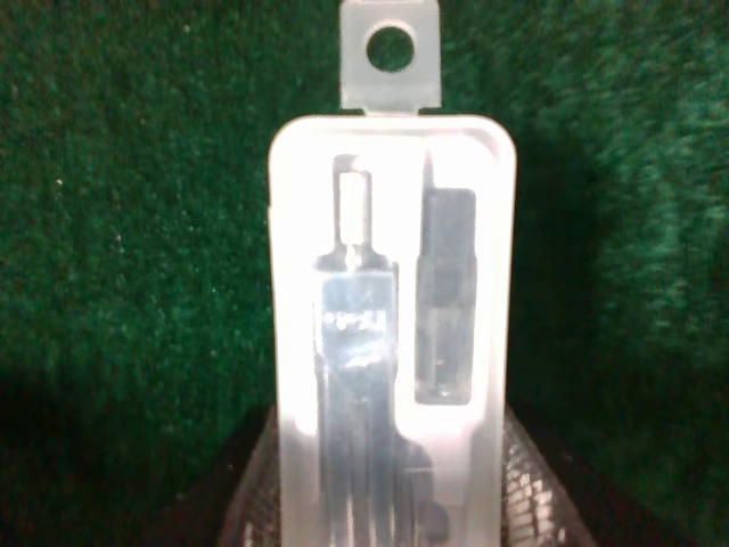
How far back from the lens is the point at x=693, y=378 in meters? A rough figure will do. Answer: 0.18
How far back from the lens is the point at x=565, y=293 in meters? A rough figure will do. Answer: 0.18
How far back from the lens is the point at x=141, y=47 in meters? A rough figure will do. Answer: 0.17
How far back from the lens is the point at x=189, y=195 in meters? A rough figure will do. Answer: 0.17
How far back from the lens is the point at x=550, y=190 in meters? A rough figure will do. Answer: 0.18
